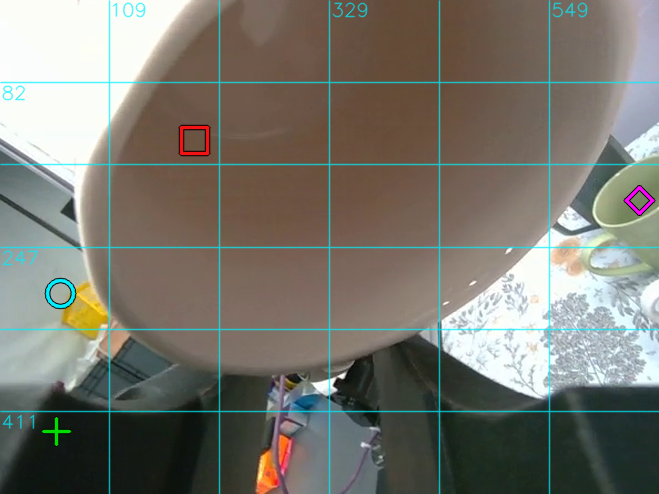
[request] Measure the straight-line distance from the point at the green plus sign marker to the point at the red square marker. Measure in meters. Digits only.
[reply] 0.086
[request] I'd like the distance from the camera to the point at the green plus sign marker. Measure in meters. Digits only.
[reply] 0.035
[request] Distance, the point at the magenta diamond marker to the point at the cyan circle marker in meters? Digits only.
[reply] 3.190
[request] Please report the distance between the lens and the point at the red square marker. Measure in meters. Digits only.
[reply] 0.110
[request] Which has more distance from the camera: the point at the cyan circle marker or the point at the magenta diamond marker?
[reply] point at the cyan circle marker
